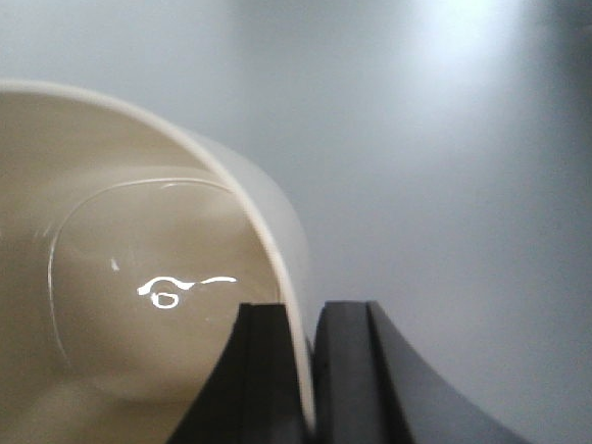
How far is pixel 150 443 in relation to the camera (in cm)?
15.8

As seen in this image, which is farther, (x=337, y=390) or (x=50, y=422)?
(x=50, y=422)

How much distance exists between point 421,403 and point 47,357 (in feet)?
0.479

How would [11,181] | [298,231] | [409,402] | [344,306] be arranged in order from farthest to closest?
[298,231], [11,181], [344,306], [409,402]

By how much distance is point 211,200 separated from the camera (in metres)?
0.181

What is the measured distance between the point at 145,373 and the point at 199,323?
2.5 cm

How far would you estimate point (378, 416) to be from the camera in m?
0.080

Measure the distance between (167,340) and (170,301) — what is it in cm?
1.4

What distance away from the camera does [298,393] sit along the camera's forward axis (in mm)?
84

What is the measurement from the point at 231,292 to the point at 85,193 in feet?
0.197

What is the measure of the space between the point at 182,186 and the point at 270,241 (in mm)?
71

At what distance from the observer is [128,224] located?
18.1 cm

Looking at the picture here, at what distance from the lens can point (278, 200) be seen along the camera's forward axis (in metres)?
1.111

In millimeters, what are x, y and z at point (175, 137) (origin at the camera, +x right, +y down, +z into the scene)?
(-33, -23, 136)

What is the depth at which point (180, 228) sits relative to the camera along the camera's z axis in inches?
7.33

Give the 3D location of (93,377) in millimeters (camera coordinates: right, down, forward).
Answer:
(-71, 54, 182)

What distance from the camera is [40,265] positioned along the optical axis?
0.175m

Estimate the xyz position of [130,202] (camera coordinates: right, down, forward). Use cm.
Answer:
(-5.8, -0.7, 17.7)

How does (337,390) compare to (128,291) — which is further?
(128,291)

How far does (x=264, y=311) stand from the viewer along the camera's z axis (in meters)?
0.106

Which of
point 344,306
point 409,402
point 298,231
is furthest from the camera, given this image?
point 298,231

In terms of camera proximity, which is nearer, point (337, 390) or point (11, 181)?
point (337, 390)

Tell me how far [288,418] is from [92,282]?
0.127 meters
